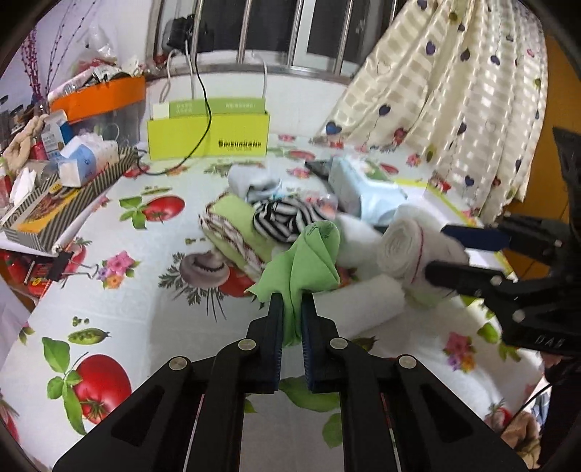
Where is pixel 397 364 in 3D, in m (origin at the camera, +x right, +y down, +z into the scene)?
(0.038, 0.043, 0.064)

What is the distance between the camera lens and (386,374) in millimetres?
64

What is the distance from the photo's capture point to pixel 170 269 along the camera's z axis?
0.649 ft

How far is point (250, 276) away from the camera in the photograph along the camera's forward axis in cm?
20.0

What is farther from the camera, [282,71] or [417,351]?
[282,71]

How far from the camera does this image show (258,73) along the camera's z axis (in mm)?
454

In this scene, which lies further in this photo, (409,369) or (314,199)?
(314,199)

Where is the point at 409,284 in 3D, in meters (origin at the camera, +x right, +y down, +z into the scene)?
(0.085, 0.028, 0.139)

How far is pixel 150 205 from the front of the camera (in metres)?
0.27

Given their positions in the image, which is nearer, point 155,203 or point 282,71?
point 155,203

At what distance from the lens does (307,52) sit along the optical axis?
0.47 metres

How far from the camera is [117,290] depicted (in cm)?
16.6

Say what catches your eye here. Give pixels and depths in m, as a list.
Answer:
- light green cloth (309, 261): 0.136 m
- flowered tablecloth (120, 312): 0.151 m
- folded green towel (232, 221): 0.204 m
- roll (399, 250): 0.142 m

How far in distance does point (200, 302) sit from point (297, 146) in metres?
0.47

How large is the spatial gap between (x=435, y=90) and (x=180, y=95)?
28.30 inches

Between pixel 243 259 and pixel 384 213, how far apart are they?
0.596 feet

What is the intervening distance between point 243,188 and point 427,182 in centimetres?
45.9

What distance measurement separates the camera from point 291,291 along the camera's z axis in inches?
5.11
